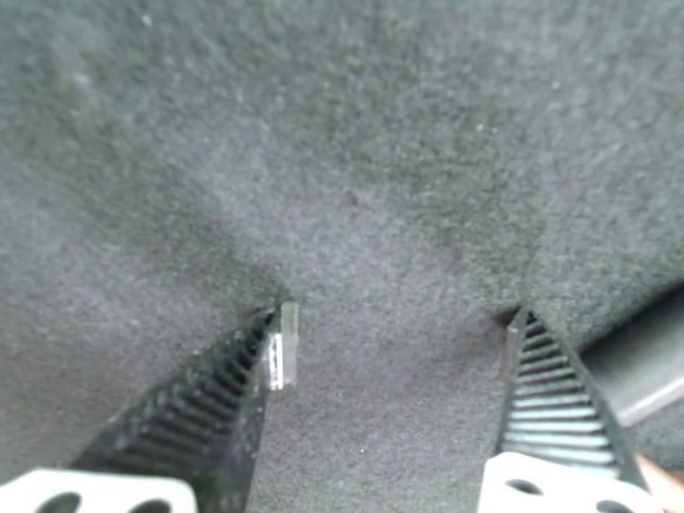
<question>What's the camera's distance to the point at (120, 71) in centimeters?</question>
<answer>9 centimeters</answer>
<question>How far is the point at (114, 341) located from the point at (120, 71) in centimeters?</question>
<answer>7 centimeters</answer>
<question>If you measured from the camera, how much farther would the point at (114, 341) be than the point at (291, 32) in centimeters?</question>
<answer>5 centimeters</answer>
